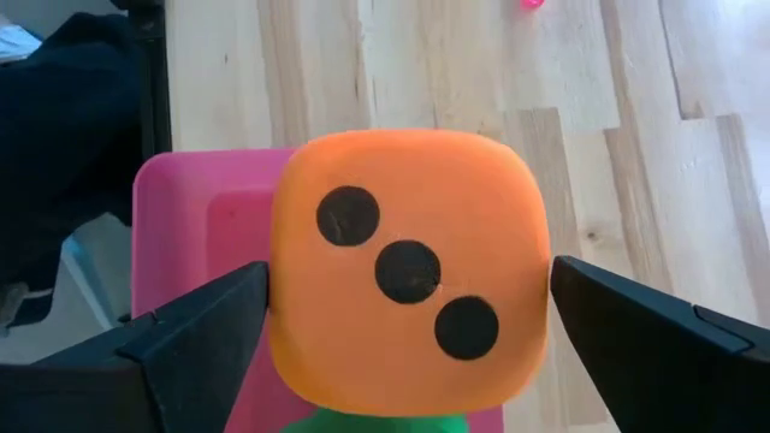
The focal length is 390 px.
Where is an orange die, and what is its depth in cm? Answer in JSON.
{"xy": [407, 279], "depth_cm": 10.3}
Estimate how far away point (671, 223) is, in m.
0.27
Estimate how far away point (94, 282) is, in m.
1.00
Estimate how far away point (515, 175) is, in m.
0.11
